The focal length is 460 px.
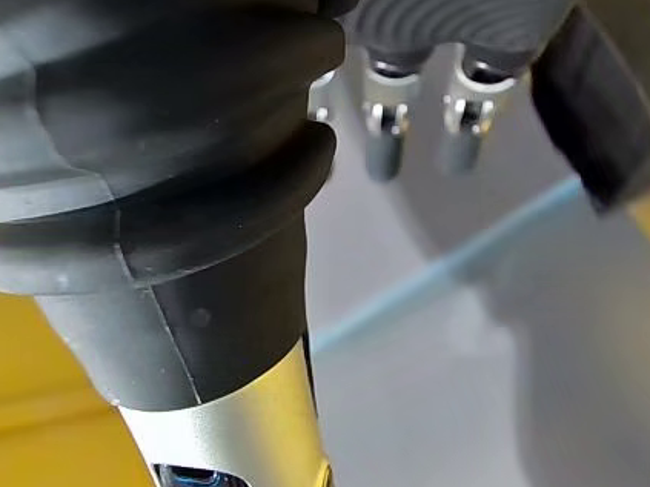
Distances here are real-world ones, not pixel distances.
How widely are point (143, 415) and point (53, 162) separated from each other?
4.9 centimetres

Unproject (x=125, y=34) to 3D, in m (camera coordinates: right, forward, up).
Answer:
(-0.021, 0.048, 0.022)

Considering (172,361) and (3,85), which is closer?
(3,85)

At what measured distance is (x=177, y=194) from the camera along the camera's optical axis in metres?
0.061

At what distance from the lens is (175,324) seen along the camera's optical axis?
0.242 ft

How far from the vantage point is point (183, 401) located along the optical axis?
82 mm

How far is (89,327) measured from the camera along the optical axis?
0.072 metres

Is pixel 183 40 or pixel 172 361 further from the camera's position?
pixel 172 361

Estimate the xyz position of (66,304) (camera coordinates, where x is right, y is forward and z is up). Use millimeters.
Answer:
(-38, 70, -9)

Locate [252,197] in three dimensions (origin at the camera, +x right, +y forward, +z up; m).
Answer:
(-0.010, 0.063, 0.006)

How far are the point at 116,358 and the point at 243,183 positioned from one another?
0.121ft

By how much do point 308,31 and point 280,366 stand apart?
5.8 centimetres

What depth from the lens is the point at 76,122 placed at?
1.98 inches

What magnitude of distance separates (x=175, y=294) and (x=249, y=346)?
17mm

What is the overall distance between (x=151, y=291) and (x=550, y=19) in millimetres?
101

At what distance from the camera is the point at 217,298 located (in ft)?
0.240

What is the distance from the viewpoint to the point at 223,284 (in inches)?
2.84

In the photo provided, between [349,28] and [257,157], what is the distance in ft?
0.201

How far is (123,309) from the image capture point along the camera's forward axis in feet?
0.231

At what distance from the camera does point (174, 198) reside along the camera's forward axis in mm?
61
